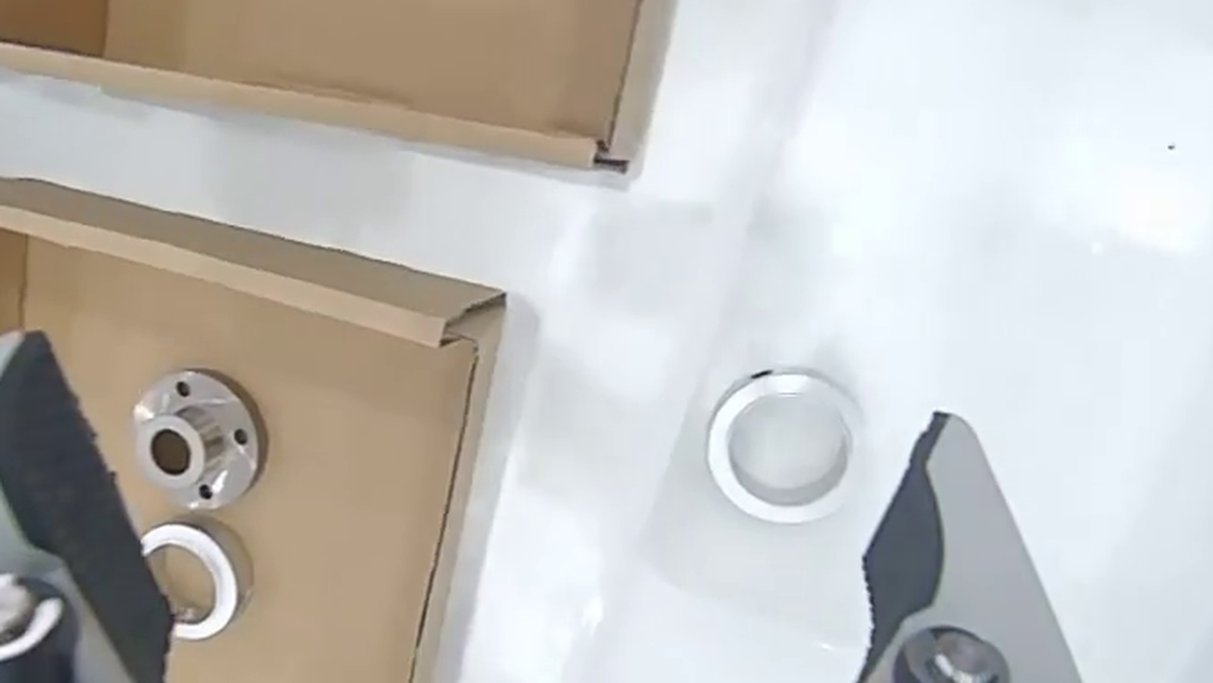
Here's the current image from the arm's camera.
Ignore everything else; how wide is the flange at (199, 442)? Answer in inches. -> 2.2 inches.
